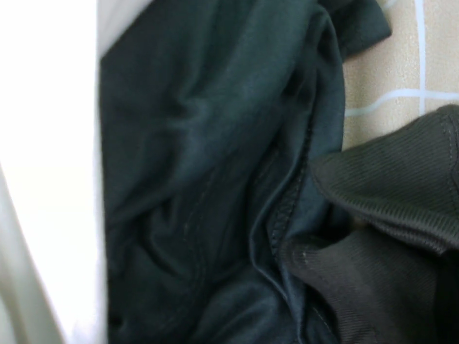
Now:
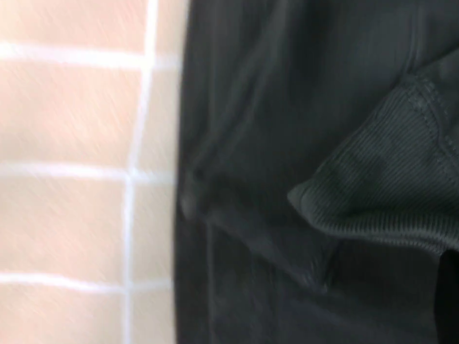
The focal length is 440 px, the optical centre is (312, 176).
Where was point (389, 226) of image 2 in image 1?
moved
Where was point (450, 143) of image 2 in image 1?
moved
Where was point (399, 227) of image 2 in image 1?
moved
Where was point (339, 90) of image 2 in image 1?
out of view
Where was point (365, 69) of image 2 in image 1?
out of view
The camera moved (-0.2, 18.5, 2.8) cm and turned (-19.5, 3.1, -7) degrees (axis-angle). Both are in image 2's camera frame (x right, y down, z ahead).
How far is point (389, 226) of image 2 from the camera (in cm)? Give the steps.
In image 1: it moved, so can't triangulate
Depth ~ 13.2 cm
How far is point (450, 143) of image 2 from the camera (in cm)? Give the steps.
In image 1: it moved, so can't triangulate
Depth ~ 14.5 cm
